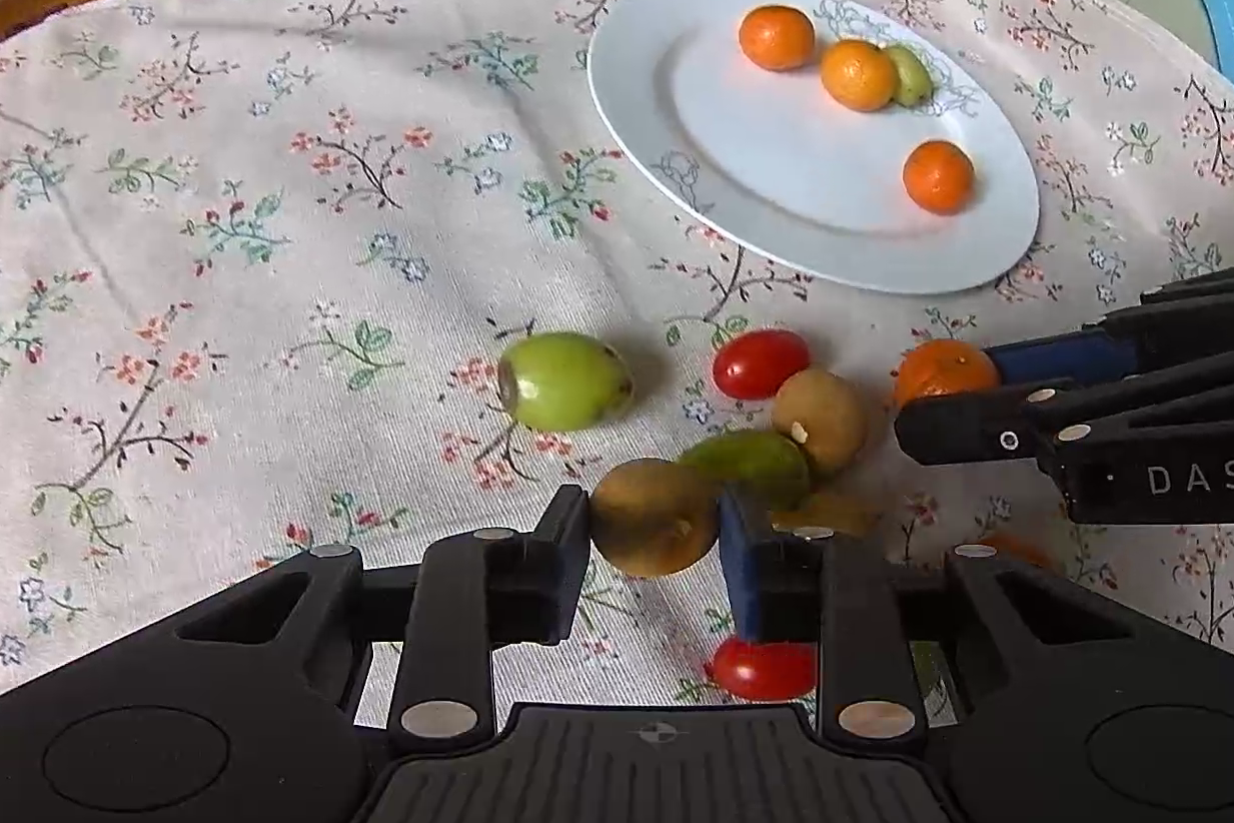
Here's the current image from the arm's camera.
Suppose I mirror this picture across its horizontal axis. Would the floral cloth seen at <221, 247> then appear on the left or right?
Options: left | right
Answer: left
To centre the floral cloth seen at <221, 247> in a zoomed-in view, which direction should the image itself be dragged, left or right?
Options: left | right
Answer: right
